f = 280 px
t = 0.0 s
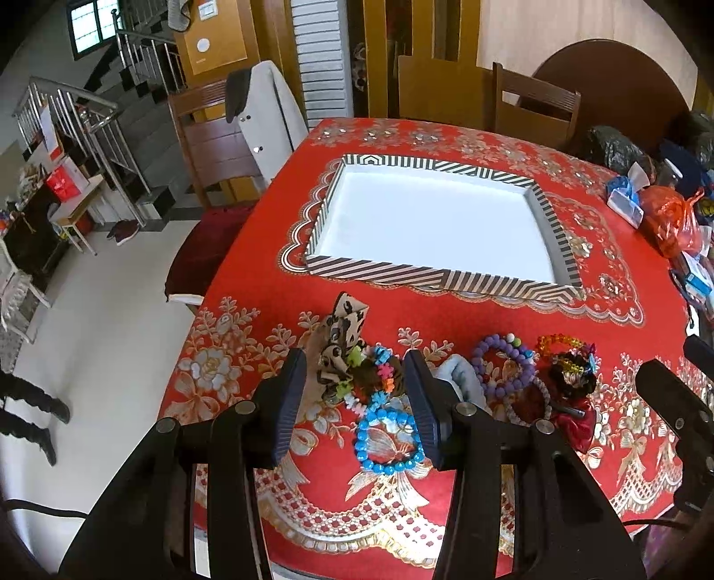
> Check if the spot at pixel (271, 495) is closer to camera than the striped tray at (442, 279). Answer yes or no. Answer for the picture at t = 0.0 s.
Yes
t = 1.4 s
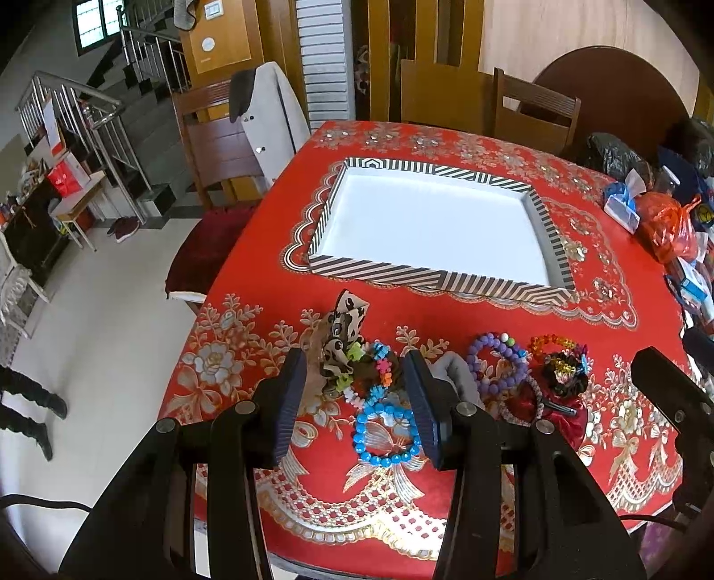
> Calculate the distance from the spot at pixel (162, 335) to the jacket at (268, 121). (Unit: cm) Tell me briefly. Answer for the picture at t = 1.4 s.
My estimate is 108.8 cm.
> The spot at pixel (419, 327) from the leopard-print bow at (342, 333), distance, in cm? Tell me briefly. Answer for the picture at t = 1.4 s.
12.5 cm or so.
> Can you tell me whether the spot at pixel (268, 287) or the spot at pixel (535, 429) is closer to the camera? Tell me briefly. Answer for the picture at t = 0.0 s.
Looks like the spot at pixel (535, 429).
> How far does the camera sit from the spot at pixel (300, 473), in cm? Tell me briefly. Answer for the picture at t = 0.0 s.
19.7 cm from the camera.
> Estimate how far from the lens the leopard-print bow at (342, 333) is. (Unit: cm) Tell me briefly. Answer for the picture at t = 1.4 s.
Somewhere near 18.5 cm.
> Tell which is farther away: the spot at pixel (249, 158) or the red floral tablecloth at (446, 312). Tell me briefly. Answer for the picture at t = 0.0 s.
The spot at pixel (249, 158) sits farther back.
